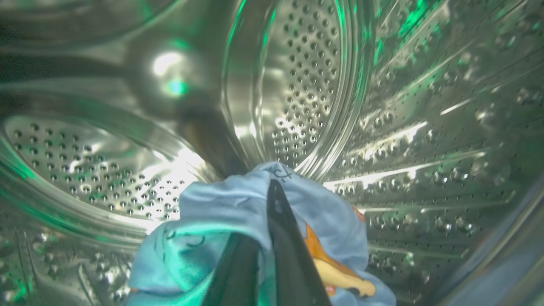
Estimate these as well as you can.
Q: Please tell me the depth of the spot at column 444, row 125 as seen from the camera. Answer in a sentence.
A: From where the picture was taken, the spot at column 444, row 125 is about 19cm away.
Q: quick q: the spot at column 451, row 140 under 13cm from the cam? Write 1 for yes and 0 for no.
A: 0
Q: In terms of distance from the camera, does the spot at column 380, row 124 exceed the spot at column 415, row 58? Write 1 for yes and 0 for no.
A: 1
